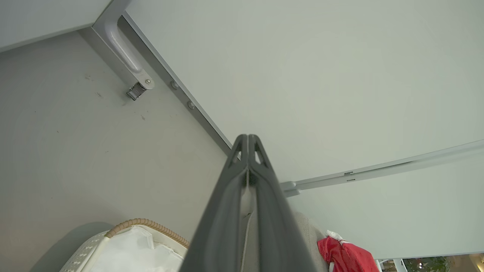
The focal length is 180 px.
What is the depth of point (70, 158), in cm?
38.9
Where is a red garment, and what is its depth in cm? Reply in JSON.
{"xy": [352, 259], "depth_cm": 50.0}
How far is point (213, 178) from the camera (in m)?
0.770
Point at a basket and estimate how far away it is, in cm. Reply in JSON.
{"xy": [83, 259], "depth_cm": 25.9}
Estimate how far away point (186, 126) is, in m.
0.730
